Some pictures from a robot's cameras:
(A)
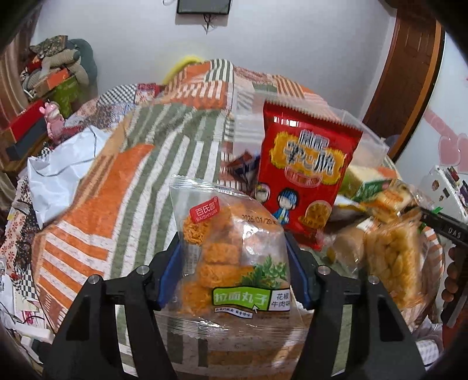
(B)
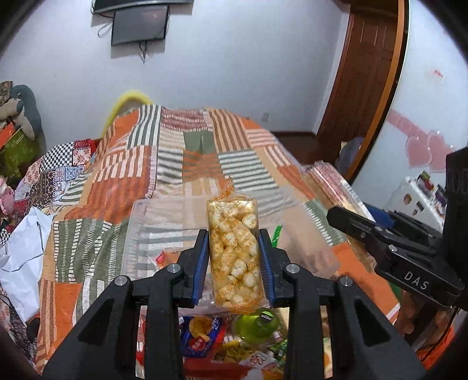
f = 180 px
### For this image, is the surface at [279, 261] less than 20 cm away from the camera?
Yes

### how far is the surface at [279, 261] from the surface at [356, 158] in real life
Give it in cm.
137.3

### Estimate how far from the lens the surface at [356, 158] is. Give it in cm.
110.6

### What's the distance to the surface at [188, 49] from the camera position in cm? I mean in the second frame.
101.7

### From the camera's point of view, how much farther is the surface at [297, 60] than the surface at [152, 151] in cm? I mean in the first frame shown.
106.0

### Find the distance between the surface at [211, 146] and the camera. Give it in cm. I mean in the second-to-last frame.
27.4

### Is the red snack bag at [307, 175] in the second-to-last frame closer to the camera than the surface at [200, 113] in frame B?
Yes

